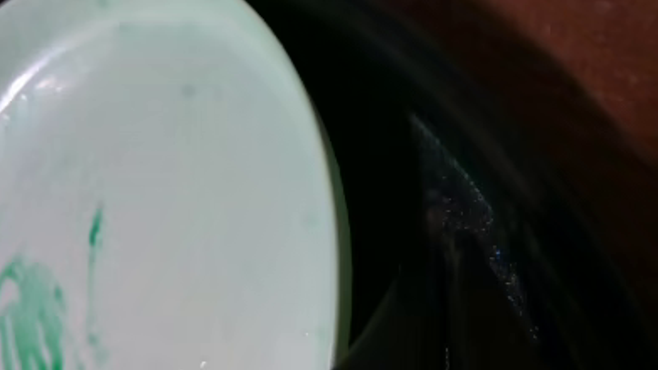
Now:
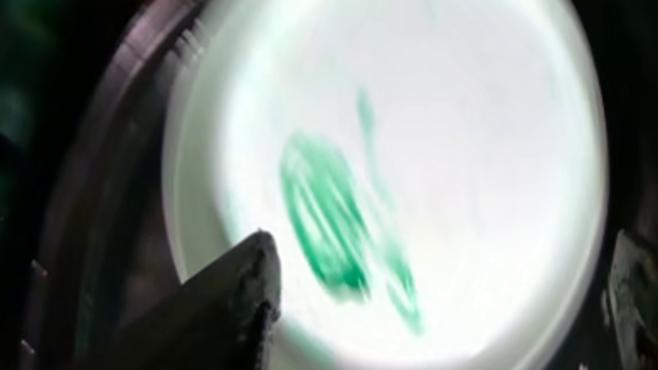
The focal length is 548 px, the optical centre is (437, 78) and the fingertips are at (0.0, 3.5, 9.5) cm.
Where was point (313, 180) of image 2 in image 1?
[20, 321]
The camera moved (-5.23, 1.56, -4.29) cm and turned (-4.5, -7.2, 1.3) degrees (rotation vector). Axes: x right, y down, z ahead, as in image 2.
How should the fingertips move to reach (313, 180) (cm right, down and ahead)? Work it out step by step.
In image 1: (20, 321)
Lens distortion: small
Corrected for the turn = (20, 321) rotated by (4.5, 7.2, -1.3) degrees = (134, 262)
Disparity in x = 134 - 313 = -179 px
Pixels from centre = 134 - 437 = -303 px
Depth = (focal length * move right - pixels from centre * move ahead) / disparity = (548 * (-5.23) - (-303) * (-4.29)) / (-179) = (-2866.04 - 1299.87) / (-179) = -4165.91 / (-179) = 23.3 cm
Right of the camera = (x - centre x) * depth / focal length = (313 - 437) * 23.3 / 548 = -5.3 cm
Down from the camera = (y - centre y) * depth / focal length = (180 - 78) * 23.3 / 548 = 4.3 cm
From the fingertips = (right, down, depth) - fingertips = (-5.3, 4.3, 23.3) - (0.0, 3.5, 9.5) = (-5.3, 0.8, 13.8) cm
Would the fingertips close on that exact spot? no
